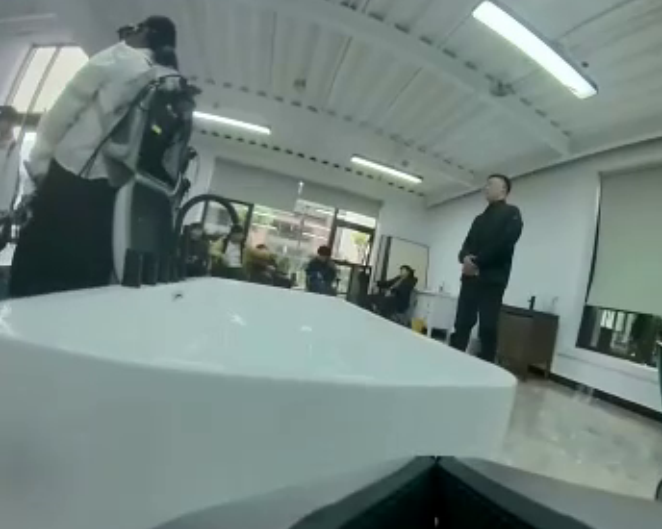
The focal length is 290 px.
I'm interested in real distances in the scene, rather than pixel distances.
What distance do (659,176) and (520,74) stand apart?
183.0 centimetres

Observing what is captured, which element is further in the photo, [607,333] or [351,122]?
[351,122]

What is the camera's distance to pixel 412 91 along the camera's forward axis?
3.137 meters

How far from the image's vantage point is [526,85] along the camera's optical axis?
2.295 meters

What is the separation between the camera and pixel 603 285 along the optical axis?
2.218 meters

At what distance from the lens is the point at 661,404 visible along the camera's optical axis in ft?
3.912

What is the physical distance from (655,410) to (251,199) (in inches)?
254.67

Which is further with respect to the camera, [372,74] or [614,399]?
[372,74]

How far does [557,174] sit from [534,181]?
38.1cm

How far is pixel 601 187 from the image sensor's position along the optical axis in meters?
2.436

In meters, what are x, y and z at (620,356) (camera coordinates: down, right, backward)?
(0.863, 2.853, -1.855)

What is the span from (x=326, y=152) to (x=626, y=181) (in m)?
4.547

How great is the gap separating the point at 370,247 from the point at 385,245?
0.948ft

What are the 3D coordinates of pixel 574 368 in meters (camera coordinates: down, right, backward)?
(1.057, 2.505, -2.192)

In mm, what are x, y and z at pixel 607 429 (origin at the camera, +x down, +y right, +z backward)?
(1123, 1832, -1176)

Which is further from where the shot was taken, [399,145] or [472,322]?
[399,145]

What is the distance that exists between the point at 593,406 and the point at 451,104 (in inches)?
142.71

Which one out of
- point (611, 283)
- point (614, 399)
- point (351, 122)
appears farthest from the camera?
point (351, 122)

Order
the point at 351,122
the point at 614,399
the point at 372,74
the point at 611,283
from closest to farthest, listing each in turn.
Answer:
1. the point at 614,399
2. the point at 611,283
3. the point at 372,74
4. the point at 351,122

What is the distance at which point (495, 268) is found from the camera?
76.32 inches

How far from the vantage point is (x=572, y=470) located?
2.707 feet

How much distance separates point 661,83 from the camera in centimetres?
131.1

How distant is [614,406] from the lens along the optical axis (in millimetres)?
1577
